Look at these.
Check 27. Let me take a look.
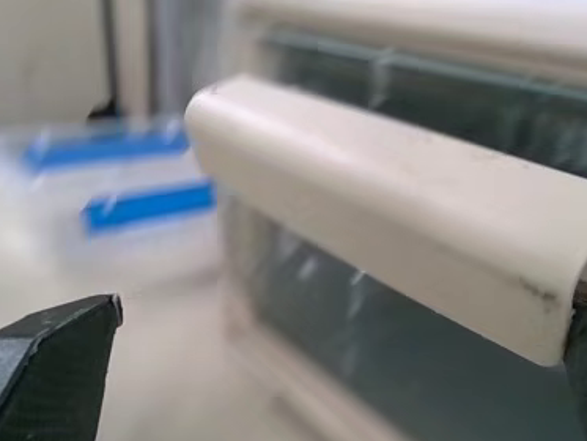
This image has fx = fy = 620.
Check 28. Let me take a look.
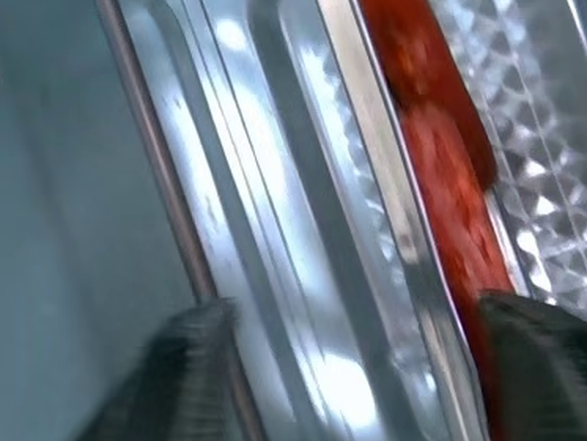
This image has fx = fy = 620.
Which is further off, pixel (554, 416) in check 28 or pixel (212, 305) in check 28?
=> When pixel (554, 416) in check 28 and pixel (212, 305) in check 28 are compared by camera distance, the farther is pixel (212, 305) in check 28.
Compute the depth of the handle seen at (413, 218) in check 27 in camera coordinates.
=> The handle seen at (413, 218) in check 27 is at a depth of 10.6 centimeters.
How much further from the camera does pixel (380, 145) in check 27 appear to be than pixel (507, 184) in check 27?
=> The extra depth of pixel (380, 145) in check 27 over pixel (507, 184) in check 27 is 2.3 centimeters.
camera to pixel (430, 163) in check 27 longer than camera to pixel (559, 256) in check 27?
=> yes
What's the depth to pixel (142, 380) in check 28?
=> Looking through the camera, pixel (142, 380) in check 28 is about 7.3 centimeters away.
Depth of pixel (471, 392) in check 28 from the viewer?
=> Pixel (471, 392) in check 28 sits 9.6 centimeters from the camera.
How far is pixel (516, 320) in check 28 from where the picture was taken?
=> In camera coordinates, pixel (516, 320) in check 28 has a depth of 8.8 centimeters.
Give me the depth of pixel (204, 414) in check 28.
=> Pixel (204, 414) in check 28 is at a depth of 7.1 centimeters.
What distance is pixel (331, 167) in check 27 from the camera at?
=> Pixel (331, 167) in check 27 appears at a camera distance of 12.4 centimeters.
